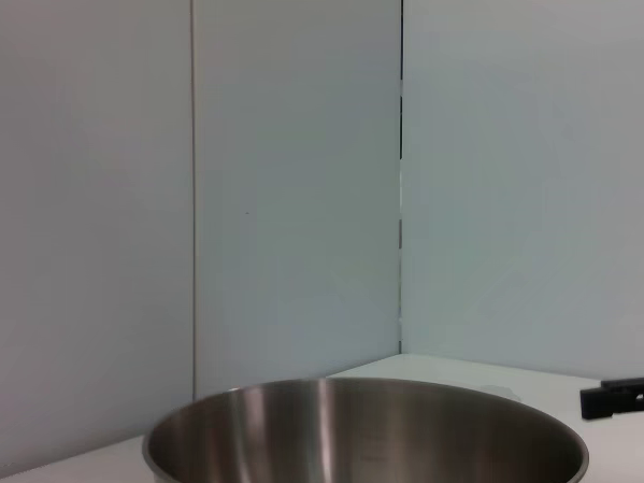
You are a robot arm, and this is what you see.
For the log: distance between the point at [296, 450] and the point at [41, 162]?
a) 64.8 centimetres
b) 30.0 centimetres
Answer:
b) 30.0 centimetres
Which would the camera see as farther away: the point at [327, 442] or the point at [292, 174]?
a) the point at [292, 174]
b) the point at [327, 442]
Answer:
a) the point at [292, 174]
Depth to the point at [5, 184], please.
a) 90.4 centimetres
b) 49.7 centimetres
Answer:
b) 49.7 centimetres
